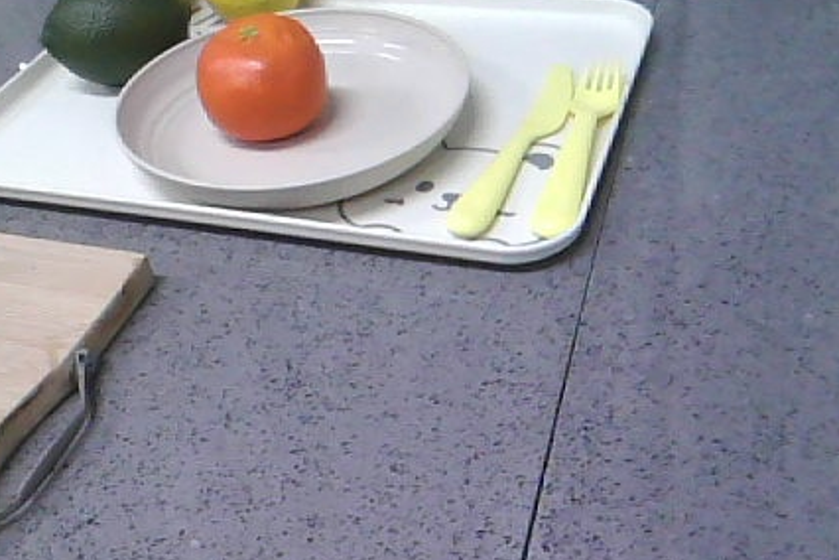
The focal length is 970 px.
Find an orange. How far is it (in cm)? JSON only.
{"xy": [258, 70], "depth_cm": 50.9}
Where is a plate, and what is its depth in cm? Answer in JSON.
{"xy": [398, 79], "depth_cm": 59.2}
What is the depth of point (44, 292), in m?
0.454
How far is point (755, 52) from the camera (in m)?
0.582
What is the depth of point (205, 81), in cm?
52.3
